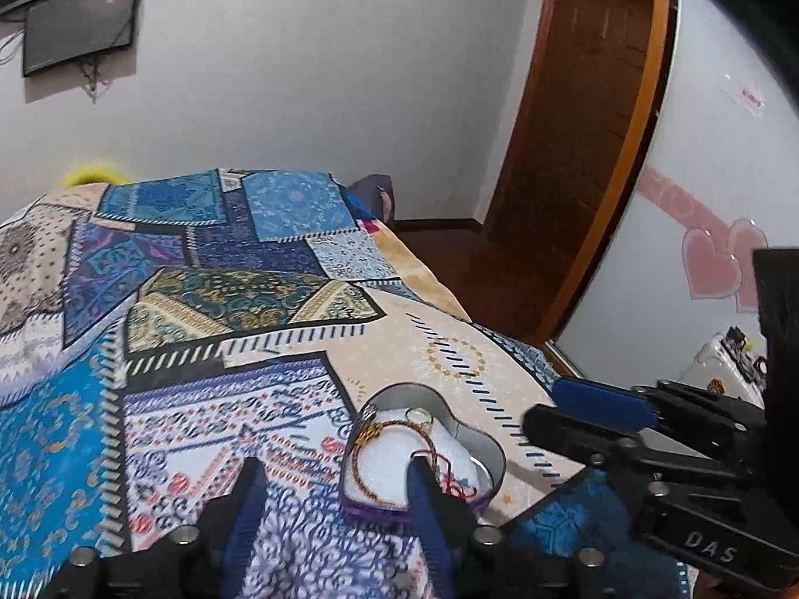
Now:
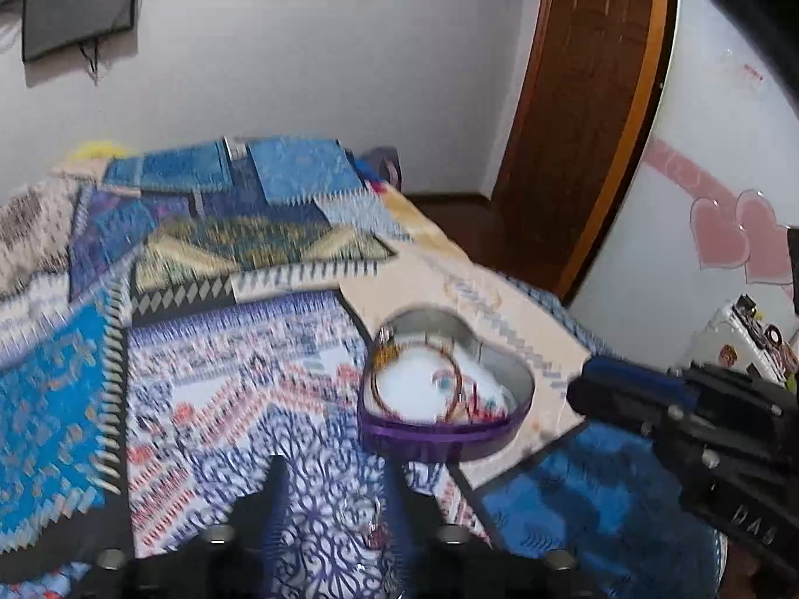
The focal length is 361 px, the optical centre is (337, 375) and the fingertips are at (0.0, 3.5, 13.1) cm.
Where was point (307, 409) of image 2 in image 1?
[292, 482]
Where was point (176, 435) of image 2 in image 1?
[173, 506]
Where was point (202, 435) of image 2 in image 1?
[196, 506]
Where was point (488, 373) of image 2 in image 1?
[463, 450]
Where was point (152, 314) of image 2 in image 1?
[145, 376]
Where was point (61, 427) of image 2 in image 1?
[64, 491]
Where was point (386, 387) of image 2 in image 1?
[366, 467]
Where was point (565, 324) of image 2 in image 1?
[545, 385]
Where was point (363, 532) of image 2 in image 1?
[342, 597]
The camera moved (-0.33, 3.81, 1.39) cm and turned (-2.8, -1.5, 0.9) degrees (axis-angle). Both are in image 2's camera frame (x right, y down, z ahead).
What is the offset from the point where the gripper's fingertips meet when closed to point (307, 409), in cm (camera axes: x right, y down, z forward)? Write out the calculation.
Match in image 1: (292, 482)
Lens distortion: too large to triangulate
Depth by eye ≈ 21.4 cm
Right of the camera = (x − centre x) × depth / focal length = (307 − 337) × 21.4 / 361 = -1.8 cm
Down from the camera = (y − centre y) × depth / focal length = (409 − 375) × 21.4 / 361 = 2.0 cm
From the fingertips = (right, down, depth) − fingertips = (-1.8, 2.0, 21.4) − (0.0, 3.5, 13.1) = (-1.8, -1.5, 8.3) cm
If I closed now, would that point be between the fingertips? no
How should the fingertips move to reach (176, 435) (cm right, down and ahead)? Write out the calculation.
Match in image 1: (173, 506)
Lens distortion: too large to triangulate
Depth by eye ≈ 19.2 cm
Right of the camera ≈ -9.3 cm
Down from the camera ≈ 3.4 cm
From the fingertips = (right, down, depth) − fingertips = (-9.3, 3.4, 19.2) − (0.0, 3.5, 13.1) = (-9.3, -0.1, 6.1) cm
If I closed now, would that point be between the fingertips? no
